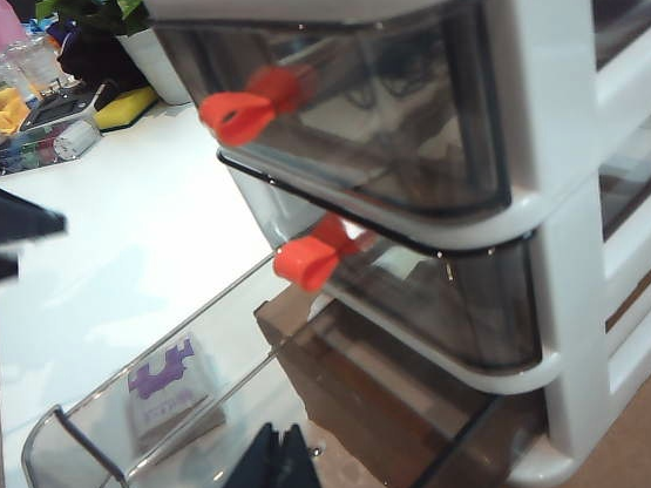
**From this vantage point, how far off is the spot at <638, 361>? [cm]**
Around 17.2 centimetres.

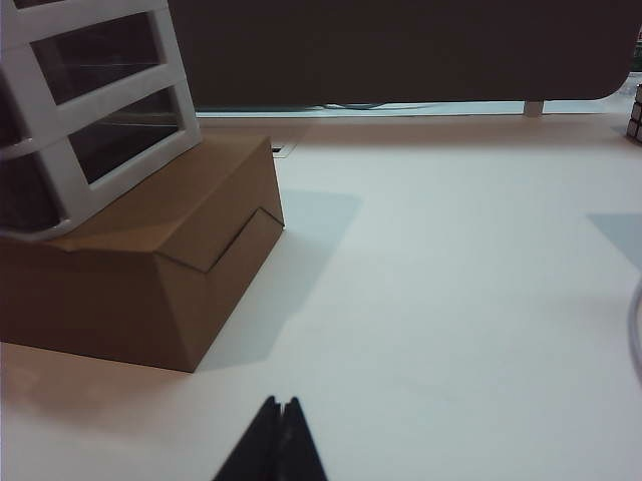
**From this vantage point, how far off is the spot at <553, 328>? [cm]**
Around 29.7 centimetres.

